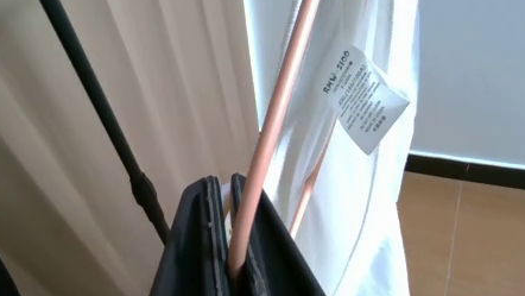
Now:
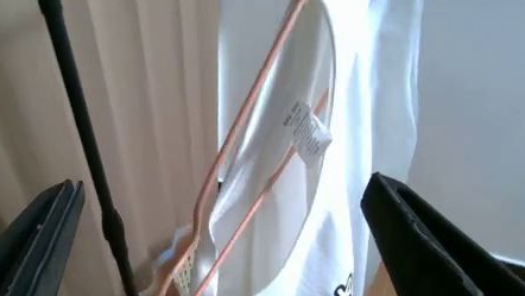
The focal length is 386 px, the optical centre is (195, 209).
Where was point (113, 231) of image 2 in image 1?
[144, 195]
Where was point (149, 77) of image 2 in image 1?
[170, 29]
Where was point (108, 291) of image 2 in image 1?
[159, 254]
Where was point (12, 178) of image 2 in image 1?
[45, 153]
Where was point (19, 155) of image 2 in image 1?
[48, 129]
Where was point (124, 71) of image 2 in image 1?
[142, 26]
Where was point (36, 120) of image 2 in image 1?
[59, 91]
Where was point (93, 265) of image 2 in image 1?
[139, 230]
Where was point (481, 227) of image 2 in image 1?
out of view
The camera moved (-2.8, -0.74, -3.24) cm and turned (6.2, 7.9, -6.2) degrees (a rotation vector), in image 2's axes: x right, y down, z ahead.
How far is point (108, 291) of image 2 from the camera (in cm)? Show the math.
Same point in image 1: (159, 254)
Lens distortion: small
With the camera's turn undone = (159, 254) rotated by (-6.2, -7.9, 6.2) degrees = (96, 291)
Parallax in x = 96 - 108 = -12 px
Pixels from centre = 96 - 195 = -99 px
Depth = (focal length * move right - pixels from centre * move ahead) / parallax = (386 * (-2.8) - (-99) * (-3.24)) / (-12) = (-1080.8 - 320.76) / (-12) = -1401.56 / (-12) = 116.8 cm
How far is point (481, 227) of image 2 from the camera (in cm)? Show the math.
Same point in image 1: out of view, so can't triangulate
Depth by eye ≈ 121.4 cm
